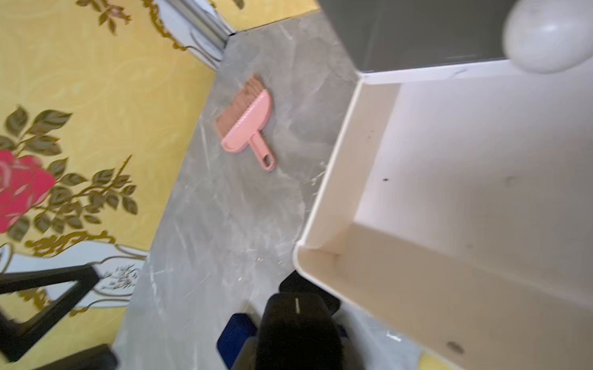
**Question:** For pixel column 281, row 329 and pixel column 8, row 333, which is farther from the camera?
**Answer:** pixel column 8, row 333

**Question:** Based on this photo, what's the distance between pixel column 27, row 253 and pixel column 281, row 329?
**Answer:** 23.5 inches

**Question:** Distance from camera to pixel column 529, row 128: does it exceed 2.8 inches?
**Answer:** yes

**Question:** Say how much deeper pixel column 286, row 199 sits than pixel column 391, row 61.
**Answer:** 8.6 inches

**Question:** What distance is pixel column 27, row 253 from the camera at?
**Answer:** 17.7 inches

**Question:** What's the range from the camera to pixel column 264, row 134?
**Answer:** 17.6 inches

